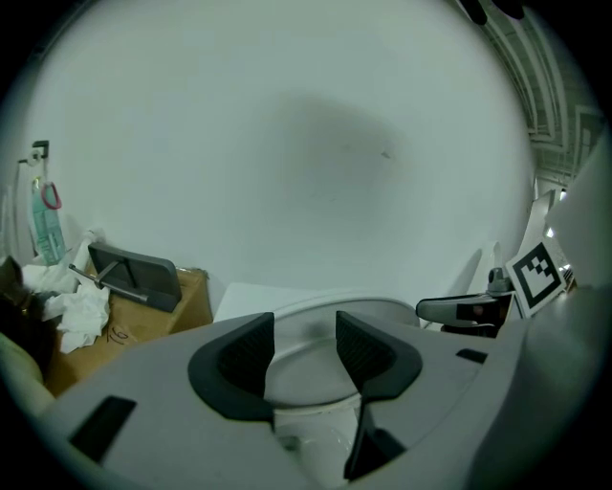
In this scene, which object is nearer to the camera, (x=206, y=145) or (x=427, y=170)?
(x=206, y=145)

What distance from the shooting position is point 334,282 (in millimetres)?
424

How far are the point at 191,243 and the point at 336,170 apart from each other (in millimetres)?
412

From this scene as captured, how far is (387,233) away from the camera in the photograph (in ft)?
1.285

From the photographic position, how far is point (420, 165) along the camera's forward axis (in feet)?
1.083

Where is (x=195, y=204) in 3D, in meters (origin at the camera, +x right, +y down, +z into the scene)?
(-0.269, -0.093, 0.296)

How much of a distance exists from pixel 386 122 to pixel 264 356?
49.4 centimetres

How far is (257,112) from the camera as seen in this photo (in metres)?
0.246

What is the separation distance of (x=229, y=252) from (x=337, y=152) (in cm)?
36.2

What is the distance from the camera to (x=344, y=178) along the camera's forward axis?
322 millimetres

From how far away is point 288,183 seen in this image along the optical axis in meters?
0.311

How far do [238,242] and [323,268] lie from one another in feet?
0.780

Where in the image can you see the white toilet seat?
[303,325]

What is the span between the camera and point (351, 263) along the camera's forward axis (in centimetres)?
40.9

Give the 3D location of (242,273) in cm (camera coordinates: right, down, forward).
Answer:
(-17.5, 8.5, 37.5)

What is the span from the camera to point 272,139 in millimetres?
273

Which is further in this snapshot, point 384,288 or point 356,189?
point 384,288

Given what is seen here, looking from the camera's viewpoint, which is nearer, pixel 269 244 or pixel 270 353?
pixel 270 353
